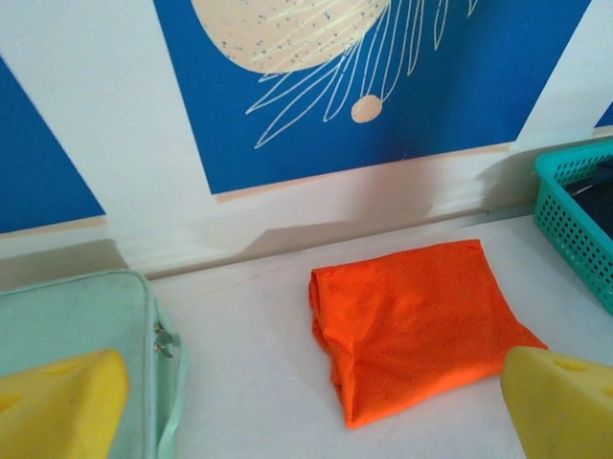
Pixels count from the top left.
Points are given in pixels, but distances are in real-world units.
[request] Kindly provide the distance between the point at (x=556, y=52) and the point at (x=437, y=440).
[reply] 448 millimeters
[request] Compute the norm of the vector from the point at (x=10, y=348) to the point at (x=10, y=275).
[reply] 133 millimeters
[request] From this vantage point, how far off is the point at (x=10, y=275)?
[reply] 473 millimeters
[request] Of the point at (x=431, y=29) and the point at (x=70, y=375), which one is farther from the camera?
[reply] The point at (x=431, y=29)
[request] From the camera's point of view, is the point at (x=437, y=440) more than 200 millimeters away?
[reply] Yep
[request] Estimate the camera's range to the point at (x=10, y=348).
[reply] 381 millimeters
